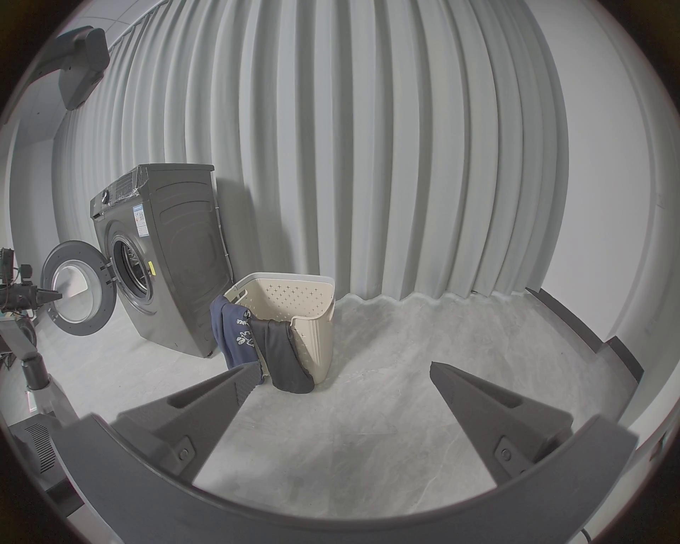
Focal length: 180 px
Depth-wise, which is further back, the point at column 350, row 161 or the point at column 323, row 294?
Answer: The point at column 350, row 161
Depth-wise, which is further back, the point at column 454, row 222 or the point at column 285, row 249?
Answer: The point at column 285, row 249
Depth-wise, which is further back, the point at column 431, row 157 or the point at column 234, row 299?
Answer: The point at column 431, row 157
